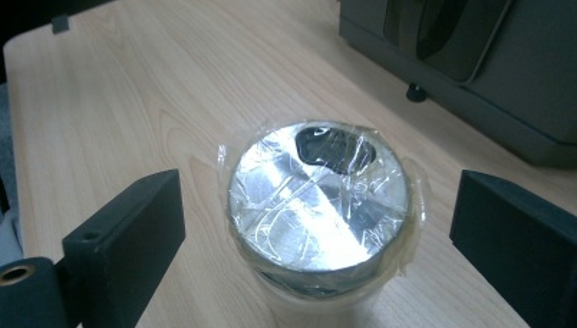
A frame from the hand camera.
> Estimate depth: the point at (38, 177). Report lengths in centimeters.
roughly 33.8 cm
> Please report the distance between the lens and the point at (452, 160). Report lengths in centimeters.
roughly 29.2 cm
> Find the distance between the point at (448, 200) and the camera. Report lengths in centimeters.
roughly 26.6 cm
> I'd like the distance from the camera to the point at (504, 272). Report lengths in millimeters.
roughly 78 mm
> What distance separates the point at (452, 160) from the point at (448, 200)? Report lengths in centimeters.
roughly 4.6 cm
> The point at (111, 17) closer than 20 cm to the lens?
nope
